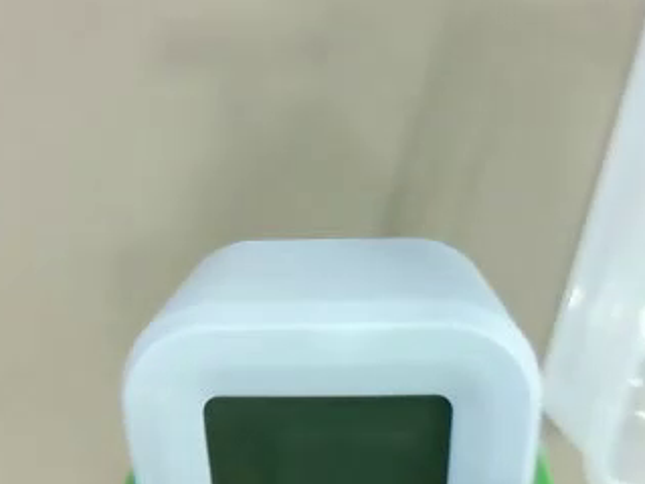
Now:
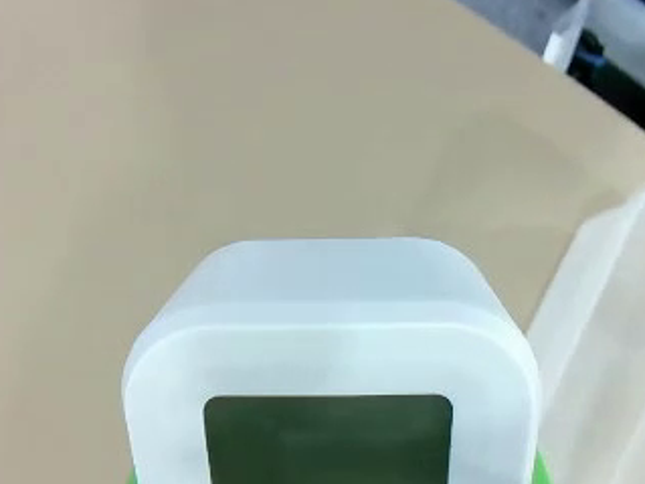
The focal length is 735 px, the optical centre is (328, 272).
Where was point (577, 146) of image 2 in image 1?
out of view
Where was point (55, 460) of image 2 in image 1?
[57, 415]
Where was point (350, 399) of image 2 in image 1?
moved
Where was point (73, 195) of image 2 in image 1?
out of view
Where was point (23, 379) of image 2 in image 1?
out of view
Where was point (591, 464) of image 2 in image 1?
out of view
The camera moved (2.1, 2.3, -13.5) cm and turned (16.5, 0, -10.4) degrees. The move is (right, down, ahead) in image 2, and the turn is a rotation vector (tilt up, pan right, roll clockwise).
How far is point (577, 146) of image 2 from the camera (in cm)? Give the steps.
In image 1: out of view, so can't triangulate
Depth: about 58.4 cm
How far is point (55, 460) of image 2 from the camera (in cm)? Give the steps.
In image 1: (57, 415)
Lens distortion: too large to triangulate
Depth: about 48.3 cm
